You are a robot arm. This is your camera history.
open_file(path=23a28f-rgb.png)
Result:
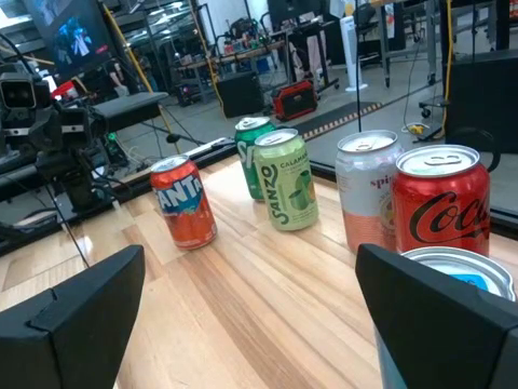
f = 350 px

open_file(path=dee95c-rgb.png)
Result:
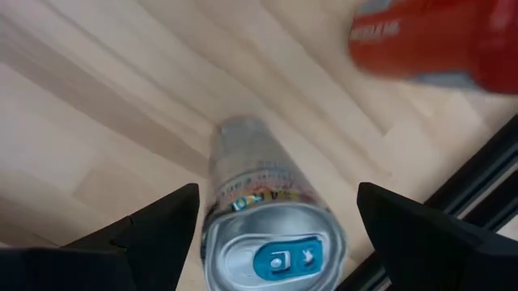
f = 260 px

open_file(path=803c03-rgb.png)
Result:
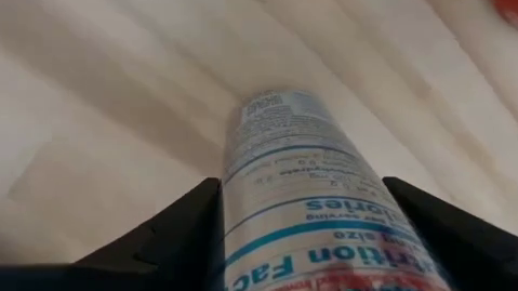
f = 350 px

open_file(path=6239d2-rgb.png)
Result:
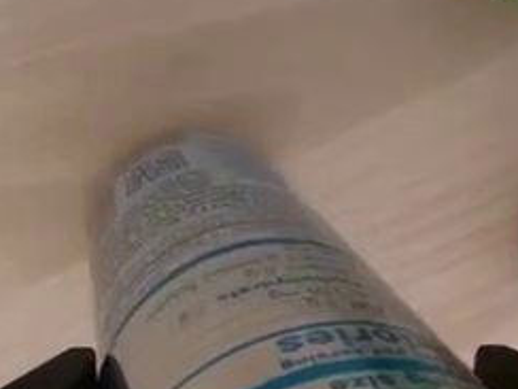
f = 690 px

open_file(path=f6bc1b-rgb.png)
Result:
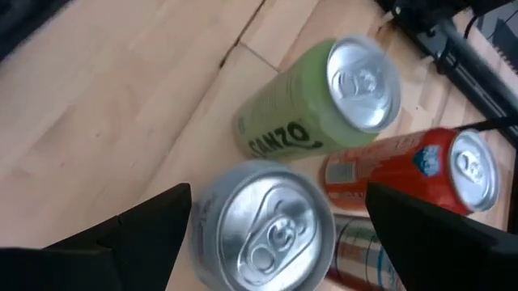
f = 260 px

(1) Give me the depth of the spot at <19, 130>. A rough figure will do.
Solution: 0.2 m
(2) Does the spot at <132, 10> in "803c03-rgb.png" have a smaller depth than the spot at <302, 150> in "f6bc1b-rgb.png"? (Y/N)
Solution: Y
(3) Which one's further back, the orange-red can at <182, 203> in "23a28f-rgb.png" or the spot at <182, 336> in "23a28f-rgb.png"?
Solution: The orange-red can at <182, 203> in "23a28f-rgb.png"
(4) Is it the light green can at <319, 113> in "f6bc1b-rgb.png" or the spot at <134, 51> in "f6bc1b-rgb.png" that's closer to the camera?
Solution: The light green can at <319, 113> in "f6bc1b-rgb.png"
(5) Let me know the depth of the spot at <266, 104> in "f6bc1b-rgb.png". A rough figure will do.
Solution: 0.2 m
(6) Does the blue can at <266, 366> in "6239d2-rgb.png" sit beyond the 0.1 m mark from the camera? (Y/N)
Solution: N
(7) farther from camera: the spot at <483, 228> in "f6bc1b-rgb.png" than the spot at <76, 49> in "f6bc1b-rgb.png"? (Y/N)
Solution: N
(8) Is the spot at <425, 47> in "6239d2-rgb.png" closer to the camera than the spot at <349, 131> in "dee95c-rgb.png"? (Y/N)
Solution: Y
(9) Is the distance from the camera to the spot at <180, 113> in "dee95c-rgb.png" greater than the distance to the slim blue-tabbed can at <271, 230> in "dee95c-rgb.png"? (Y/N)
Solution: Y
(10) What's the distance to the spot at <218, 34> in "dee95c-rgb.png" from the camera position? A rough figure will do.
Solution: 0.2 m
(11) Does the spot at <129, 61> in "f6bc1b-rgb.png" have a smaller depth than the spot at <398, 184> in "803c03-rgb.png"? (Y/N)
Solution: N
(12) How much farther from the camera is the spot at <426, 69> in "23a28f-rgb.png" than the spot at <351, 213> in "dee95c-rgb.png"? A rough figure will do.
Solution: 4.1 m
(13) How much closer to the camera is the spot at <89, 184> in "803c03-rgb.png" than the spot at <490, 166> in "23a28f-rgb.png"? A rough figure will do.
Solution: 1.8 m
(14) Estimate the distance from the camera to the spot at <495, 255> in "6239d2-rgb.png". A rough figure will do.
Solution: 0.2 m
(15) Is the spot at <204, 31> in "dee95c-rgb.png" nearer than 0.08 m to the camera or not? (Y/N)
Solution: N
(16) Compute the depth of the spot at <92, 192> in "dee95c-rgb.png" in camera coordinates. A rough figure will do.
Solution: 0.2 m
